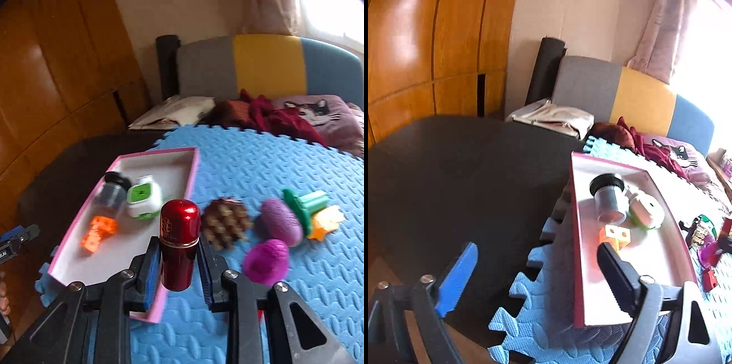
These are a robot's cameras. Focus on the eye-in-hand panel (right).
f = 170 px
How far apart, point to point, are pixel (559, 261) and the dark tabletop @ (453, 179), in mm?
It comes to 244 millimetres.

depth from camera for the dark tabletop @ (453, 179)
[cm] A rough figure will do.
Approximately 29 centimetres.

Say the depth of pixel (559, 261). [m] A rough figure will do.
Somewhere near 0.19 metres.

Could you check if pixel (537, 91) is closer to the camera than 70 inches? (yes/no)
yes

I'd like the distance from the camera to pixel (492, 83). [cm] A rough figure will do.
Around 111 centimetres.

